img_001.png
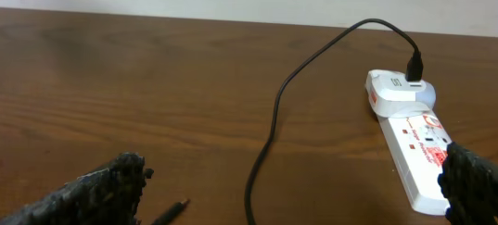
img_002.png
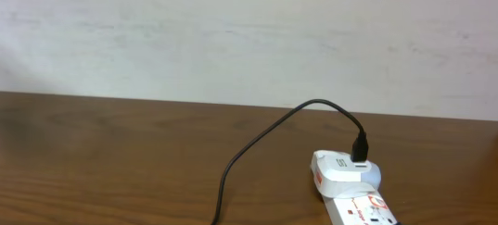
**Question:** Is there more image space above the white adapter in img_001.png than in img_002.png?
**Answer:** No

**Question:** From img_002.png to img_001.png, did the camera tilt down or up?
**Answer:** Down

